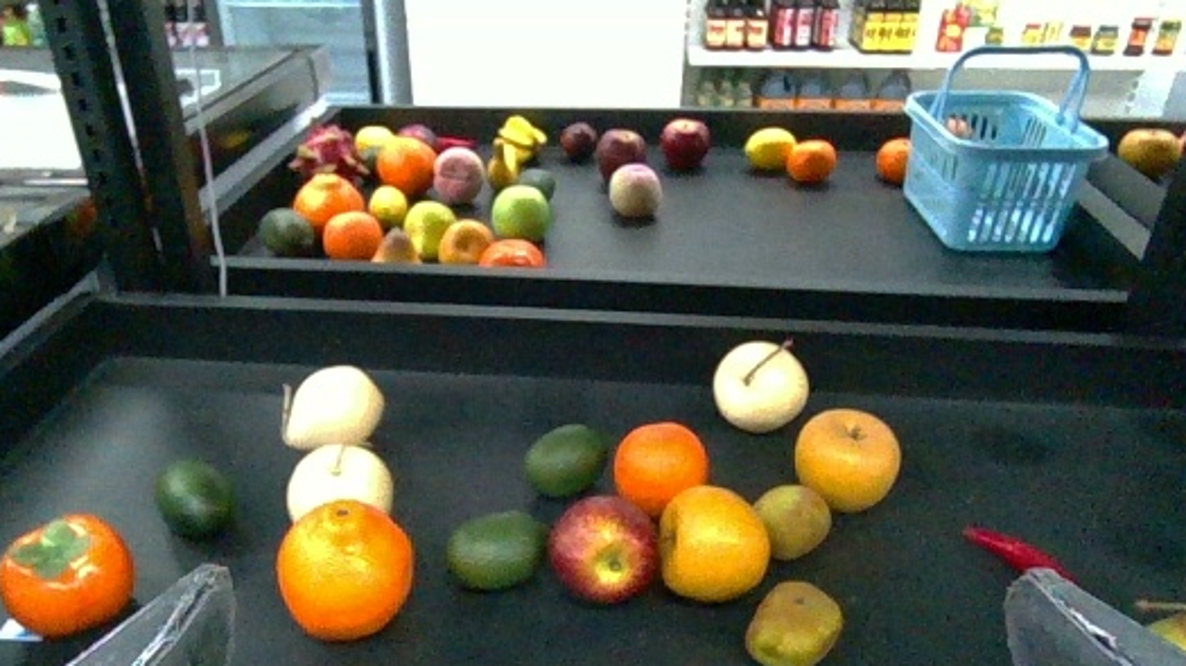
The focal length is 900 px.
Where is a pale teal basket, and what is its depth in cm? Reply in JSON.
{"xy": [995, 190], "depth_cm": 128.1}
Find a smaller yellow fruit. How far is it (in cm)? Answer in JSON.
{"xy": [769, 150], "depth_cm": 164.0}
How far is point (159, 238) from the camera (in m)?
1.027
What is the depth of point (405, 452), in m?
0.862
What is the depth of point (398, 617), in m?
0.677
